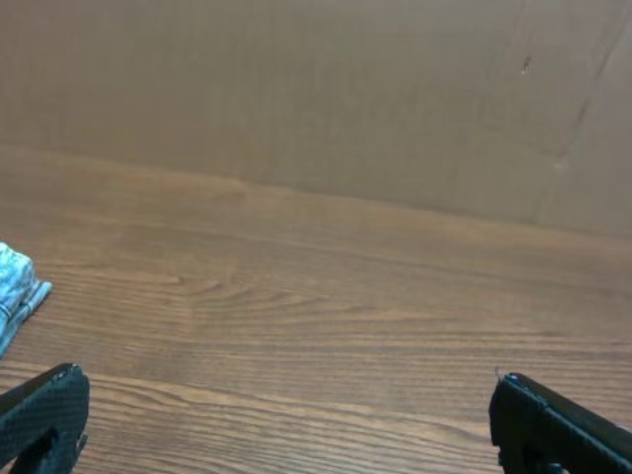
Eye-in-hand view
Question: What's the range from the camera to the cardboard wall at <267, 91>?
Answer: 0.560 m

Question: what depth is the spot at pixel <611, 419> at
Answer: 0.341 m

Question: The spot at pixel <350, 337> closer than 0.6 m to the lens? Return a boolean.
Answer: true

